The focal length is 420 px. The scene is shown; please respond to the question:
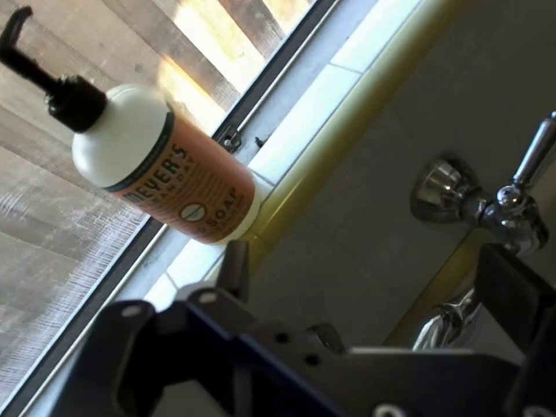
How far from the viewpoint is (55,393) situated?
42.3 cm

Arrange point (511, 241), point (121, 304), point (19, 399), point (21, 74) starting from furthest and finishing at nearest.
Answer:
point (19, 399) → point (511, 241) → point (21, 74) → point (121, 304)

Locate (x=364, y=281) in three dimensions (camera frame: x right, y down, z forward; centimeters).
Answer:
(8.3, 7.0, 41.1)

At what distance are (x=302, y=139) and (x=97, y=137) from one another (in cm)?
15.1

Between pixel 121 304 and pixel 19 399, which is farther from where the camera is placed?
pixel 19 399

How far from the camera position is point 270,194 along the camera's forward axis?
0.320 metres

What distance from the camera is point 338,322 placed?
41.6 centimetres

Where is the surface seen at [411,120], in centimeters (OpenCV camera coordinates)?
(11.0, -7.3, 35.0)

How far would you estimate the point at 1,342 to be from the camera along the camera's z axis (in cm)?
40.5

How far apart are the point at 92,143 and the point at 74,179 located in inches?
6.45

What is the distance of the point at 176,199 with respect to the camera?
264 millimetres

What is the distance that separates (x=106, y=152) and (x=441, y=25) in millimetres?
259

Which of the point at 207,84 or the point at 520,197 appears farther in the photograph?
the point at 207,84

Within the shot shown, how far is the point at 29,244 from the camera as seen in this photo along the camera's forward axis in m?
0.383

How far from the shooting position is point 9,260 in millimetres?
379

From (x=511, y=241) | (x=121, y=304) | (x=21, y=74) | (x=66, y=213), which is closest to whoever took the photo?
(x=121, y=304)

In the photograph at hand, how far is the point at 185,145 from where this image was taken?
255mm

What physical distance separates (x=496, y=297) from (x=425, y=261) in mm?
332

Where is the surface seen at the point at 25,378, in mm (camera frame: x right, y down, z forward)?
(-257, 173, 434)

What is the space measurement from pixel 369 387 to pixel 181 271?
0.918 feet

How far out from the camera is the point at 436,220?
0.405 meters

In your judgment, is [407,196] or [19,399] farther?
[19,399]

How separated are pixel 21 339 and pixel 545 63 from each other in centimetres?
58.8
